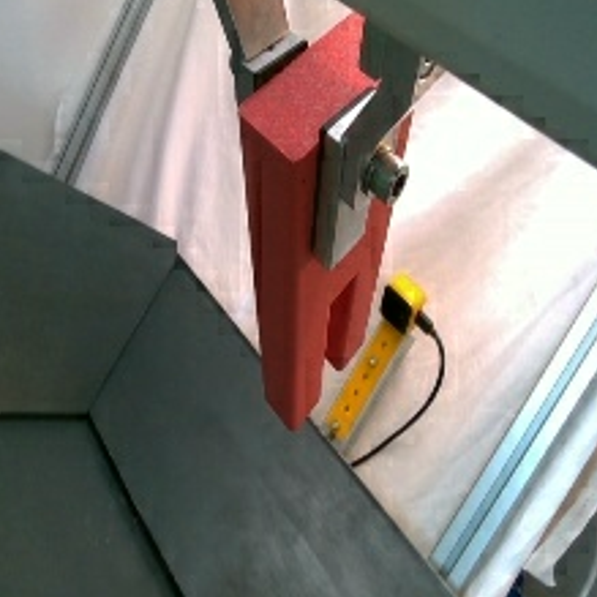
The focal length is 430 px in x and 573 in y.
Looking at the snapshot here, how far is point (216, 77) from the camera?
82.7 centimetres

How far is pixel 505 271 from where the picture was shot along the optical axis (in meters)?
0.552

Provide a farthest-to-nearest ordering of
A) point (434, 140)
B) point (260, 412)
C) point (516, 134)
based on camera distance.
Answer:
point (434, 140), point (516, 134), point (260, 412)

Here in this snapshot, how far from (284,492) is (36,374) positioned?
0.287 meters

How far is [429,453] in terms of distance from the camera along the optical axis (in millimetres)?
552

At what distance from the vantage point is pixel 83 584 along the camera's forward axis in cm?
35.5

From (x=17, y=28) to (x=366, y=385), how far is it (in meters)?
0.857

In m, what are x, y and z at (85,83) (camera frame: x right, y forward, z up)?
(-0.476, 0.921, 0.362)

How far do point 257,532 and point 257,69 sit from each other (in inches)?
15.89

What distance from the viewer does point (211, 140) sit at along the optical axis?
81.4 centimetres

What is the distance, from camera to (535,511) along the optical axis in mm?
470

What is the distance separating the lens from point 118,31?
90.9cm

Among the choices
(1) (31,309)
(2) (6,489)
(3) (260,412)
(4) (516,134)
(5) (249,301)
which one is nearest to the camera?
(2) (6,489)

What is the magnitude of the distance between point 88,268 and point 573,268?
0.587 m

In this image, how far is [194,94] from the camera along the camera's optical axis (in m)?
0.834

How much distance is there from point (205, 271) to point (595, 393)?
57.6 centimetres

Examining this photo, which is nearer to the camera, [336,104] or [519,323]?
[336,104]

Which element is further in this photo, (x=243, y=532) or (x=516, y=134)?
(x=516, y=134)

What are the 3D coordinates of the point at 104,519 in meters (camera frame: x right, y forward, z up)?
(-0.196, 0.419, -0.168)

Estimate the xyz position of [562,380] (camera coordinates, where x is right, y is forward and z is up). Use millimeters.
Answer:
(291, 484, -68)

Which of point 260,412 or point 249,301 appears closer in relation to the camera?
point 260,412

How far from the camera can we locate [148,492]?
0.455 meters

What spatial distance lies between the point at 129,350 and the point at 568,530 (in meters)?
0.516
